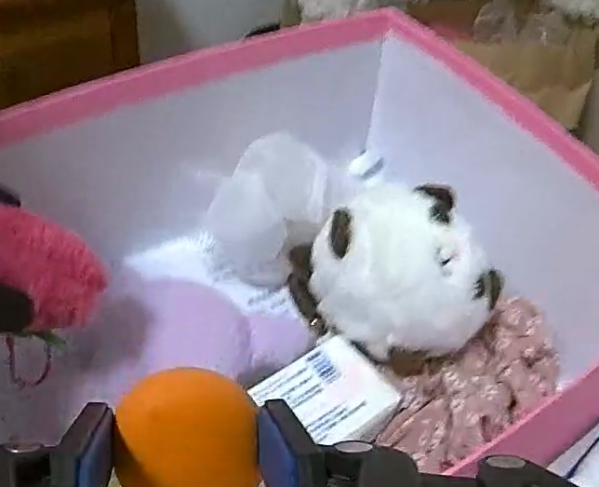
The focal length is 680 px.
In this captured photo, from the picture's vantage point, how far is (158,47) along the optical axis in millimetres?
1439

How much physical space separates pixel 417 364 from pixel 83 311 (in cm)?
14.2

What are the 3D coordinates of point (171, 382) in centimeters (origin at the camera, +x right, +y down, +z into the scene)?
(-2.7, 2.9, 14.3)

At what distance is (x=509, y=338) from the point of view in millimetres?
292

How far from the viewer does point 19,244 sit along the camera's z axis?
204 millimetres

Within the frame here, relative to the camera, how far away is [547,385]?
0.963 feet

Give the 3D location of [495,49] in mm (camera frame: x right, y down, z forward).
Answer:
(291, -277, 954)

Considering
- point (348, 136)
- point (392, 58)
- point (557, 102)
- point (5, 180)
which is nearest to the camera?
point (5, 180)

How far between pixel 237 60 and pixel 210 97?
0.02 metres

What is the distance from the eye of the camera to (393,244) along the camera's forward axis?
0.27 metres

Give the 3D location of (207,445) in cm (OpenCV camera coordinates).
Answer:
(-1.8, 4.2, 13.8)

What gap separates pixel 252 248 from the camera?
0.32 meters

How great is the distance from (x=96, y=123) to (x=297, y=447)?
20.7cm

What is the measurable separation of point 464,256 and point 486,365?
0.05 meters

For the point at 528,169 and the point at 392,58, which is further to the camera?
the point at 392,58

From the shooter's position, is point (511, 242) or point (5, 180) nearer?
point (5, 180)

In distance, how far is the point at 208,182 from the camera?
0.34 meters

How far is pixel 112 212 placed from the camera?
321 millimetres

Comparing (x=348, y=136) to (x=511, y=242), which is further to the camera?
(x=348, y=136)

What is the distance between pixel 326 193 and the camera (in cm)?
31.5

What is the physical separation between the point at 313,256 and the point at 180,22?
4.114ft

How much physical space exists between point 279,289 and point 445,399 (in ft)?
0.35

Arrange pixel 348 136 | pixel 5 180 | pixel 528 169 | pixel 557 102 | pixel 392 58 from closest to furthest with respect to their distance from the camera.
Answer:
pixel 5 180
pixel 528 169
pixel 392 58
pixel 348 136
pixel 557 102
